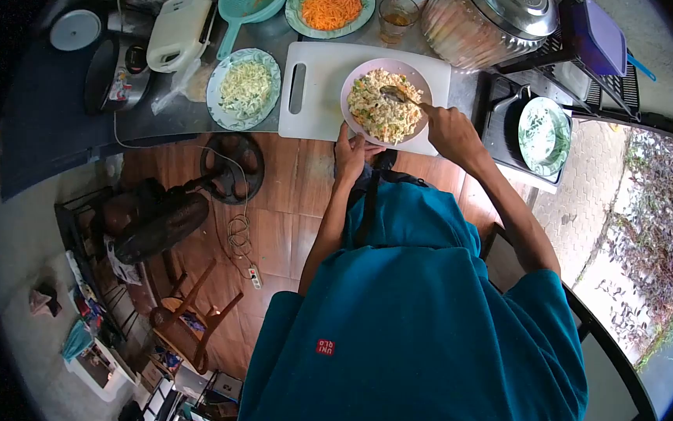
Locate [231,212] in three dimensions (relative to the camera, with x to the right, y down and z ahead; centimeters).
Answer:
(-72.8, 1.3, 154.4)

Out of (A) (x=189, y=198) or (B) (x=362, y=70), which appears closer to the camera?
(B) (x=362, y=70)

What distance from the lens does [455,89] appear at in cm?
48.5

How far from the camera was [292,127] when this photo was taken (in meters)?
0.55

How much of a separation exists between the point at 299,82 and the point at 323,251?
0.40m

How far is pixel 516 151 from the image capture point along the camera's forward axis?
46.7 centimetres

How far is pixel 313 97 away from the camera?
0.53 metres

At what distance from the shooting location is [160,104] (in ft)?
1.46

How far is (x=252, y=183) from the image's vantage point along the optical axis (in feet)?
4.67

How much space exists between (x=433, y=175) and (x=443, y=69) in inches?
35.65

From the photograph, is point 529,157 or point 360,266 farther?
point 529,157

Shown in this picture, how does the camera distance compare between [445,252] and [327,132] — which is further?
[327,132]

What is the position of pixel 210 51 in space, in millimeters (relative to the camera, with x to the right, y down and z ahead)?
(-382, -471, 520)

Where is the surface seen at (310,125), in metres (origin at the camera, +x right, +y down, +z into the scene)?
(-0.064, -0.205, 0.549)

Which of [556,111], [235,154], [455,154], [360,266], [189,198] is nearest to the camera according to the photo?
[455,154]

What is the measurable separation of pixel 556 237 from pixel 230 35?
2.42 m

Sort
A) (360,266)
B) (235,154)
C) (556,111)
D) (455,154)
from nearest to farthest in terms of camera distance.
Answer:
(455,154) < (360,266) < (556,111) < (235,154)

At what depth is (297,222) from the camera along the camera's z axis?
4.941ft

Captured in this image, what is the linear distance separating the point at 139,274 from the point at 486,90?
2.31 metres

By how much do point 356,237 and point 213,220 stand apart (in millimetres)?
1470

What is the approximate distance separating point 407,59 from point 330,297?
531mm

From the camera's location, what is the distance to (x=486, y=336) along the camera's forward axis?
0.18 m

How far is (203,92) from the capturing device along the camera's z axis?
1.673 feet
